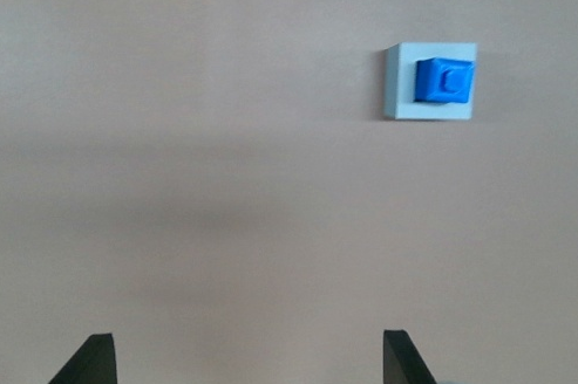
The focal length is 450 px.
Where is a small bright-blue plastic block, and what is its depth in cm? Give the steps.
Position in the image: (442, 79)
Opposite edges: (416, 78), (470, 83)
Apparent span = √((470 − 416)² + (83 − 78)²) = 54 px
True span ≈ 6.0 cm
Distance from the camera = focal length × true span / apparent span = 450 × 6.0 / 54 = 50.0 cm
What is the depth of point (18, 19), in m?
0.619
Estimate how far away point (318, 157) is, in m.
0.644
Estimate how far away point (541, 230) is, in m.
0.655
